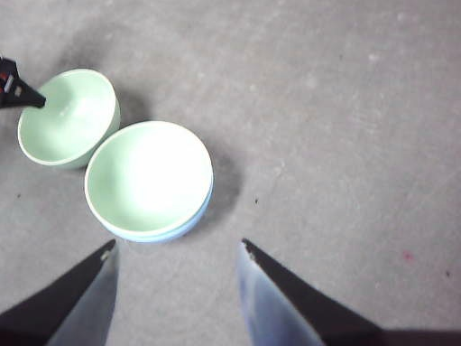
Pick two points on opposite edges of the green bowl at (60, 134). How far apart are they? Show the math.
True size ~ 14.1 cm
Opposite edges: (33, 160), (106, 78)
Size in pixels = sqrt((106 - 33)**2 + (160 - 78)**2) = 110 px
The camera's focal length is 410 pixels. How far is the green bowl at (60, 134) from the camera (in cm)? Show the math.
Depth = focal length * true size / size in pixels = 410 * 14.1 / 110 = 52.6 cm
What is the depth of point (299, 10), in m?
0.60
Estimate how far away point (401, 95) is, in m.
0.50
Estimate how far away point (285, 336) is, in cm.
9.2
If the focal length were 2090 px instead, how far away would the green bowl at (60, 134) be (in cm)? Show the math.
Depth = focal length * true size / size in pixels = 2090 * 14.1 / 110 = 267.9 cm
